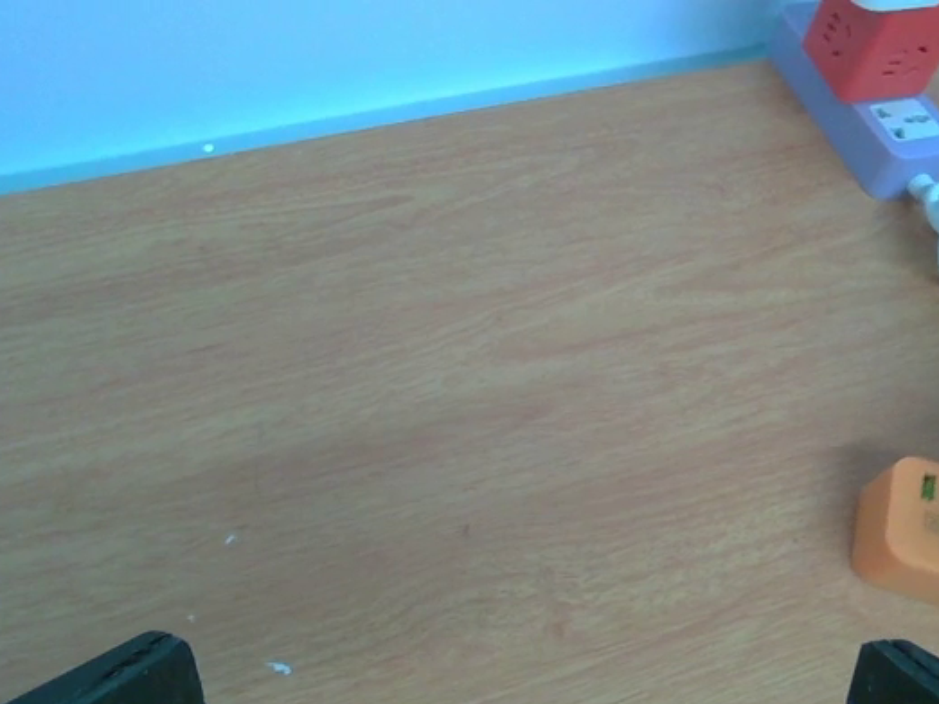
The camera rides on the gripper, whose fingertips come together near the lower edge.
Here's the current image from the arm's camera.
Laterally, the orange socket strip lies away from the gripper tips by 16 centimeters right.
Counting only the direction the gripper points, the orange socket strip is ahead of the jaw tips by 17 centimeters.
